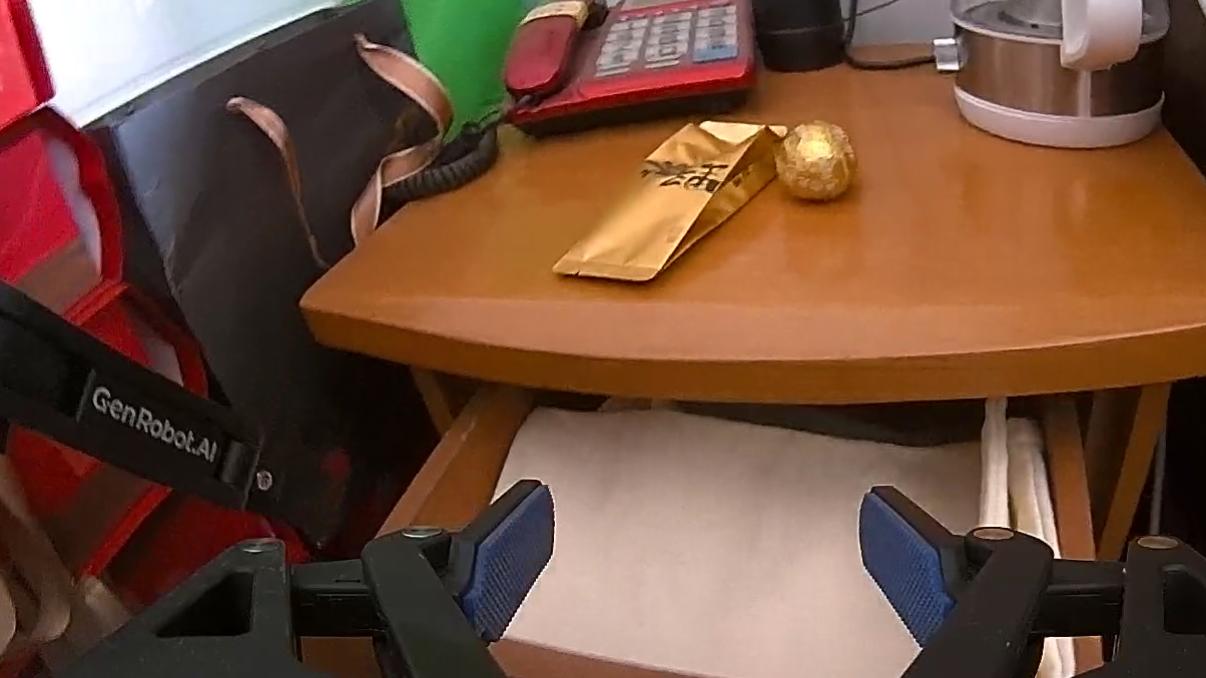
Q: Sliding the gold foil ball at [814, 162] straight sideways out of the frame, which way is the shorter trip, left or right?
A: right
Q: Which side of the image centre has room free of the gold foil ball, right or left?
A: left
